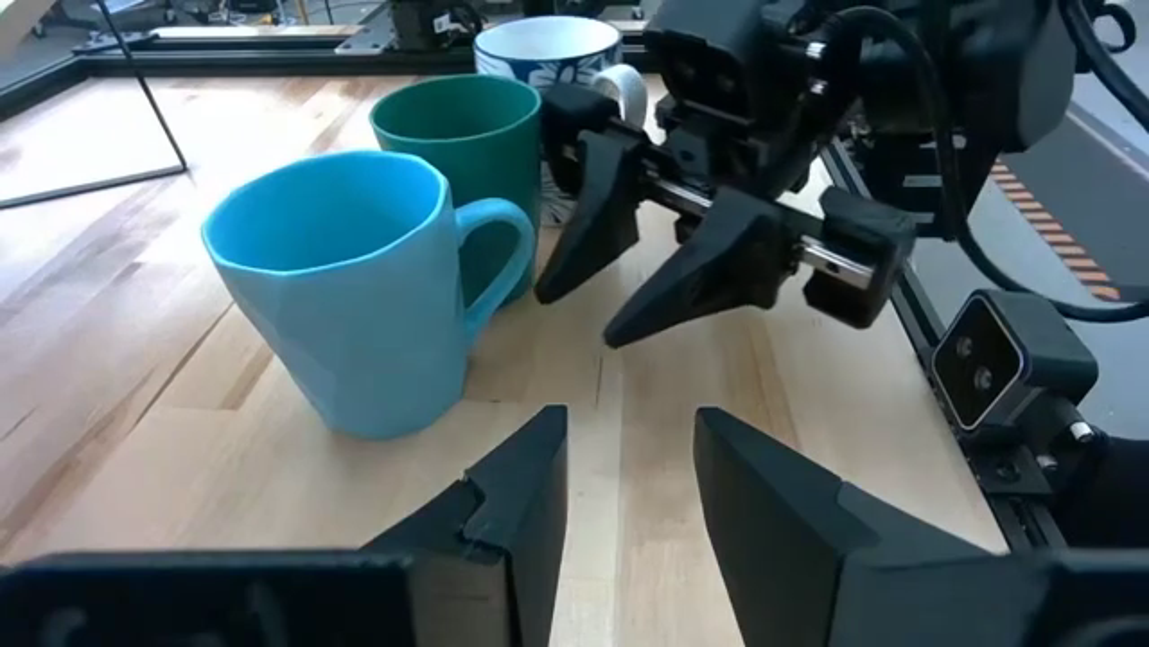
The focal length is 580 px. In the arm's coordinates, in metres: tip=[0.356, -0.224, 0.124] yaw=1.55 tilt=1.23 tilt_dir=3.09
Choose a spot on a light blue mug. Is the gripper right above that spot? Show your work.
Light blue mug: pixel (333, 239)
Where the gripper would land: below the picture
Gap right in the picture ≈ -0.116 m
Gap up in the picture ≈ 0.152 m
Picture right, in the arm's axes = (cos(yaw), sin(yaw)) = (cos(1.55), sin(1.55)) = (0.021, 1.000)
Picture up, in the arm's axes = (-sin(yaw), cos(yaw)) = (-1.000, 0.021)
Move = gap right * picture right + gap up * picture up = -0.116 * (0.021, 1.000) + 0.152 * (-1.000, 0.021) = (-0.154, -0.113) m
Target = tip + move = (0.356, -0.224) + (-0.154, -0.113) = (0.202, -0.337) m
Length of the move = sqrt((-0.154)^2 + (-0.113)^2) = 0.191 m
Lined up (within 0.02 m)? 0.191 >= 0.02, so no
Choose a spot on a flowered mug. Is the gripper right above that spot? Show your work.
Flowered mug: pixel (544, 51)
Where the gripper would land: below the picture
Gap right in the picture ≈ -0.028 m
Gap up in the picture ≈ 0.252 m
Picture right, in the arm's axes = (cos(yaw), sin(yaw)) = (cos(1.55), sin(1.55)) = (0.021, 1.000)
Picture up, in the arm's axes = (-sin(yaw), cos(yaw)) = (-1.000, 0.021)
Move = gap right * picture right + gap up * picture up = -0.028 * (0.021, 1.000) + 0.252 * (-1.000, 0.021) = (-0.253, -0.023) m
Target = tip + move = (0.356, -0.224) + (-0.253, -0.023) = (0.103, -0.247) m
Length of the move = sqrt((-0.253)^2 + (-0.023)^2) = 0.254 m
Lined up (within 0.02 m)? 0.254 >= 0.02, so no
